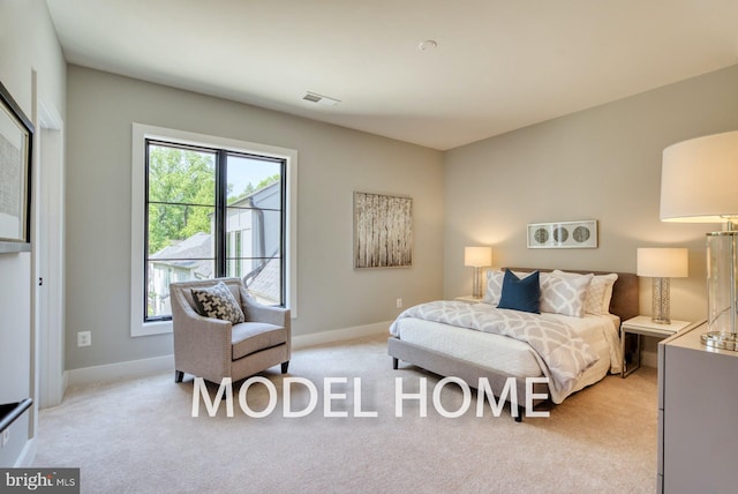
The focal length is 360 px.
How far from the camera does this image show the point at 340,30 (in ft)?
8.32

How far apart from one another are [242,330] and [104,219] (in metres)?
1.55

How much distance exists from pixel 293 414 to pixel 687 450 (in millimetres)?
2103

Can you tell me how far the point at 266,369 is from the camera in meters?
3.26

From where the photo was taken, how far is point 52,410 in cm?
254

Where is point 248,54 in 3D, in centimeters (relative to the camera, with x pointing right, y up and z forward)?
(-96, 152, 285)

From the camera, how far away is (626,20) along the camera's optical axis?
2.39 metres

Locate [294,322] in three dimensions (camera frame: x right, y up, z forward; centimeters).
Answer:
(-86, -87, 416)

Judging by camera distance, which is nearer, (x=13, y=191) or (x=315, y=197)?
(x=13, y=191)

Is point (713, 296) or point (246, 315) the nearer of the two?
point (713, 296)

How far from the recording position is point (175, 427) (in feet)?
7.63

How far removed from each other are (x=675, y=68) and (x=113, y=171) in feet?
16.1

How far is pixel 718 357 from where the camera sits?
1299 mm

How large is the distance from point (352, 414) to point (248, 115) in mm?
3129

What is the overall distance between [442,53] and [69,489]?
138 inches

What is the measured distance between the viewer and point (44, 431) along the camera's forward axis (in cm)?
226

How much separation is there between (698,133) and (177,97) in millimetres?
4808

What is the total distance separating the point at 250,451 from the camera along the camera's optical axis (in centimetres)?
205

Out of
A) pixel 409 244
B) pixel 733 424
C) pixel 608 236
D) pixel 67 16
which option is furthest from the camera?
pixel 409 244

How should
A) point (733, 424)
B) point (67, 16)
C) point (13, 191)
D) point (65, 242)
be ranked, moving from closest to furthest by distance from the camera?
point (733, 424) < point (13, 191) < point (67, 16) < point (65, 242)

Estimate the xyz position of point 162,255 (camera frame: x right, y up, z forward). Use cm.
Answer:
(-200, -8, 348)

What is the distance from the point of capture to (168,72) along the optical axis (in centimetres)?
312

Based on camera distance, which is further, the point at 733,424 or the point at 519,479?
the point at 519,479
